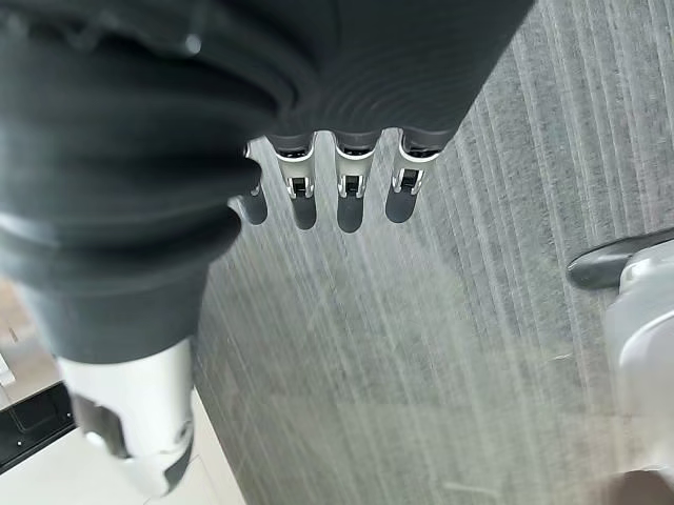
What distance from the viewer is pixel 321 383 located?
97.0cm

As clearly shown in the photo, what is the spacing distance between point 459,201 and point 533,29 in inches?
10.53

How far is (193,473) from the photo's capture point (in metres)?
1.267

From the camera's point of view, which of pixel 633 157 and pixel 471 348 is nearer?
pixel 633 157

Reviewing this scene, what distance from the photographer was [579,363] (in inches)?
23.42

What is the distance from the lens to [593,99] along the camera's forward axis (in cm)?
47.4

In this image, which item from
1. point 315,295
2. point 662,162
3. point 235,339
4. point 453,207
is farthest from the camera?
point 235,339

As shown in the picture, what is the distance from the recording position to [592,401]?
0.604 metres

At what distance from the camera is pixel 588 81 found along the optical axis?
1.542ft

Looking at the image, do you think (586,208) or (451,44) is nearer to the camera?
(451,44)

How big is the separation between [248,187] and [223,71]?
24 millimetres

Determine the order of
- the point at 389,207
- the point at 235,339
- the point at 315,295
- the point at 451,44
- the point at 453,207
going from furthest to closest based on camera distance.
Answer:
the point at 235,339
the point at 315,295
the point at 453,207
the point at 389,207
the point at 451,44

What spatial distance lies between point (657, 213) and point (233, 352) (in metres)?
1.110

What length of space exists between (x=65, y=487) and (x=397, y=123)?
1.327 meters

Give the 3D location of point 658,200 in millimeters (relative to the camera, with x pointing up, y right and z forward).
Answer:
(101, 487, 471)

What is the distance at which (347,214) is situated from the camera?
0.594 ft

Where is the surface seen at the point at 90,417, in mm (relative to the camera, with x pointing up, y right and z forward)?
(-31, -49, 70)

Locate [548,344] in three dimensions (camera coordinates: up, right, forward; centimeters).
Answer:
(-13.7, 42.1, 61.4)

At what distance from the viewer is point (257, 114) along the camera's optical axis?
6.3 cm

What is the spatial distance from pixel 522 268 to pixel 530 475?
0.468 metres

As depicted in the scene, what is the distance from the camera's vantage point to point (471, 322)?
0.677m

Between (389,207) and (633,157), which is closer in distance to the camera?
(389,207)

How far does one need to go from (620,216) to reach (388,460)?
789 millimetres
